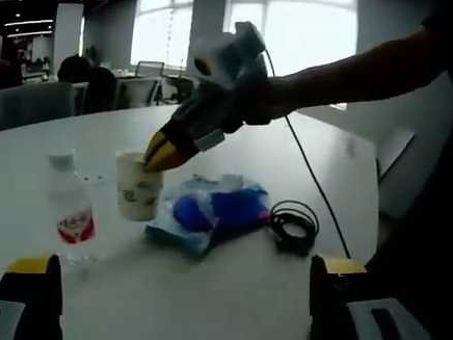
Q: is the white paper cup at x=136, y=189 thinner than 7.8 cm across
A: Yes
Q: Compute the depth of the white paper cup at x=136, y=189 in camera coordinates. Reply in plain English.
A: From the lens, the white paper cup at x=136, y=189 is about 27.2 cm away.
